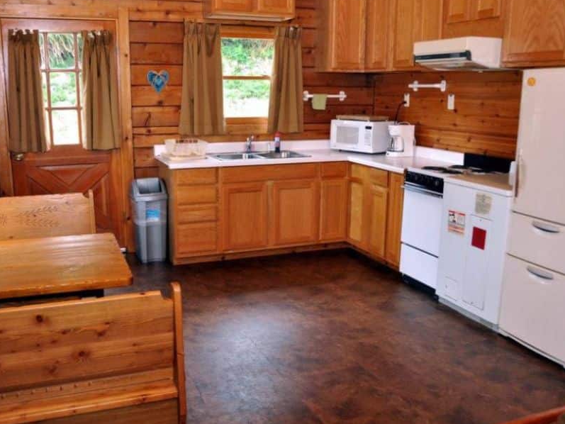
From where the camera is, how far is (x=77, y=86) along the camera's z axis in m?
4.85

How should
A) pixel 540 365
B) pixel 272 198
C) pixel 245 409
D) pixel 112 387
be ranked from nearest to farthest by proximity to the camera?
1. pixel 112 387
2. pixel 245 409
3. pixel 540 365
4. pixel 272 198

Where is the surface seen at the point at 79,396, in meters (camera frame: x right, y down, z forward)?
(-0.61, 0.56, 1.78)

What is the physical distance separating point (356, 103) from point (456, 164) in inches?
57.2

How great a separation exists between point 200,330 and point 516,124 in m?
2.59

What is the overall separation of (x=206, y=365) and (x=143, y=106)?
2.64 metres

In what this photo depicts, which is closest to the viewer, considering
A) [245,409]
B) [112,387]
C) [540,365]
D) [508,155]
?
[112,387]

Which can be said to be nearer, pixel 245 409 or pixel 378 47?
pixel 245 409

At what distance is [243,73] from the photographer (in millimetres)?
5389

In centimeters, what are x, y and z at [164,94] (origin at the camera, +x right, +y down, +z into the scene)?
(-101, -100, 507)

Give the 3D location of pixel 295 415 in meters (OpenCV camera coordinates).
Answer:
(0.06, 0.93, 2.73)

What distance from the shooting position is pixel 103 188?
16.7 ft

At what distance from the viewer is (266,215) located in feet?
16.6

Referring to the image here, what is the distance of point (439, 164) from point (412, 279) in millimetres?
962

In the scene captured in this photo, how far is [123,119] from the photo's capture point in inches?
196

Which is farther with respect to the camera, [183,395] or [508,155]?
[508,155]

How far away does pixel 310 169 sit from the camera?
5147 millimetres

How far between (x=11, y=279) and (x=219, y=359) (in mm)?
1359

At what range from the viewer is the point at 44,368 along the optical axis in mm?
1711

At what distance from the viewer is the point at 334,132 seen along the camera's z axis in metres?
5.55

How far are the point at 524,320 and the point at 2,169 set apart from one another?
12.9ft

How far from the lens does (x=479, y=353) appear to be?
340 centimetres

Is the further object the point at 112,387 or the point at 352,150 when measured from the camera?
the point at 352,150
